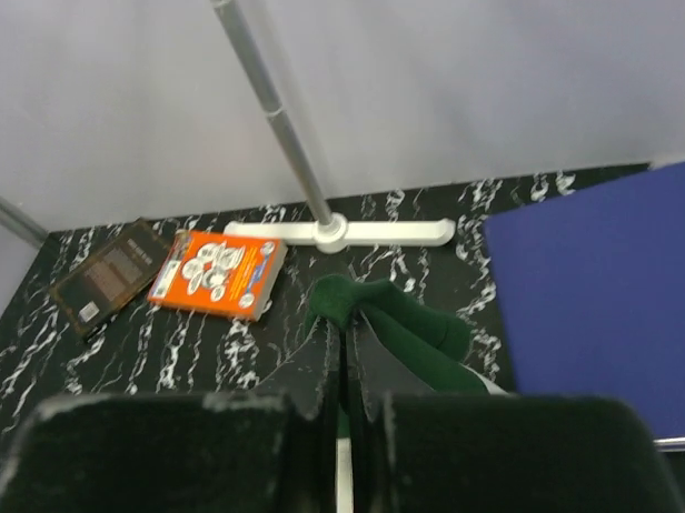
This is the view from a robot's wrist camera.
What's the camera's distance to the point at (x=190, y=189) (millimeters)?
766 mm

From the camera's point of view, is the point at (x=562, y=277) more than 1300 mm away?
no

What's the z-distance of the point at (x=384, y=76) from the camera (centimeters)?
55.6 cm

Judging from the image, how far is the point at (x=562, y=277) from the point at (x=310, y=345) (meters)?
0.502 m

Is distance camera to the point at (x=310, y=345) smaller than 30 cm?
yes

